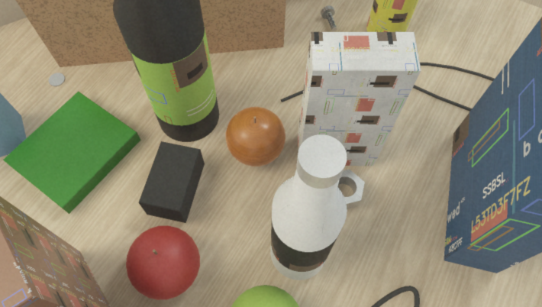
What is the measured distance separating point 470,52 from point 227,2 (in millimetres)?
332

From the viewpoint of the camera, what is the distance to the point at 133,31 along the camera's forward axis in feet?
1.24

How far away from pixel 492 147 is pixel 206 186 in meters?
0.30

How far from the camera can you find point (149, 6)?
36.1 cm

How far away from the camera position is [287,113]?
0.56 meters

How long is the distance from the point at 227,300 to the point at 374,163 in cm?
22.6

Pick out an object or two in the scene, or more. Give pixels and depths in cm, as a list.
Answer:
- bolt (328, 15): 62.1 cm
- box (14, 271): 28.1 cm
- block (172, 182): 47.6 cm

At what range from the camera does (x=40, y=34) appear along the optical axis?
1.762 ft

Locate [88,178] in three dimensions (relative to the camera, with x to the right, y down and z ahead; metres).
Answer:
(-0.205, 0.028, 0.497)

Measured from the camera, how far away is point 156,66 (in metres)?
0.41

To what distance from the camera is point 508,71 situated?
16.57 inches

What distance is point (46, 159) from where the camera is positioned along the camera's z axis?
0.51m

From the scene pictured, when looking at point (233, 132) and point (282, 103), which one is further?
point (282, 103)

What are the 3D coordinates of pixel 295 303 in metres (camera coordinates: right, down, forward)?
(0.023, 0.139, 0.413)

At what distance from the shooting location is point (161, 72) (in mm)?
420

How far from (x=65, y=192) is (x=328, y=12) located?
0.41 metres
